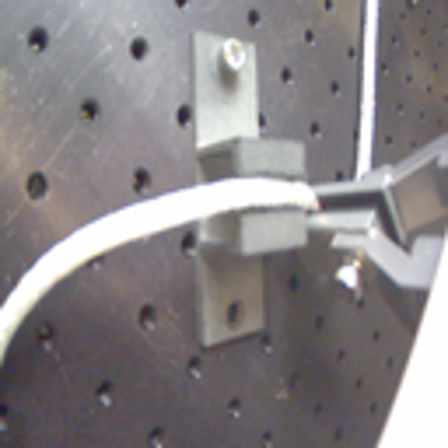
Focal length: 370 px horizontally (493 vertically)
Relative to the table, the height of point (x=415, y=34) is 0 mm.
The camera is 113 mm above the table.
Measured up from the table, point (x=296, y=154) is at 28 mm.
